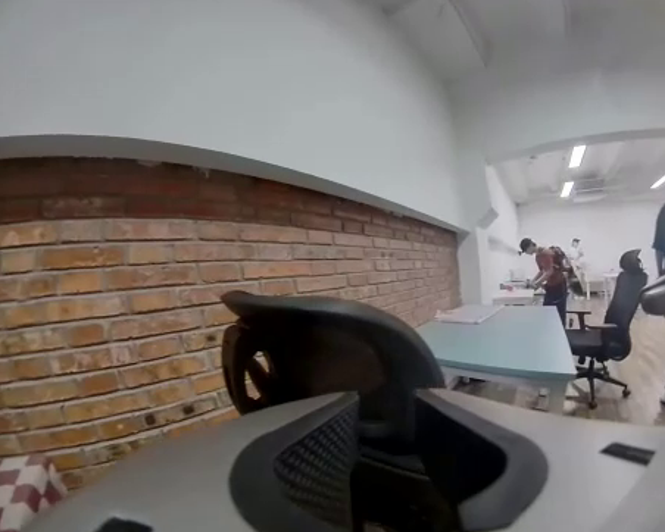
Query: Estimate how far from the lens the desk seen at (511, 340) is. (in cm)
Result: about 74.7 centimetres
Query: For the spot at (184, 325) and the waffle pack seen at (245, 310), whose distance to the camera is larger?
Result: not visible
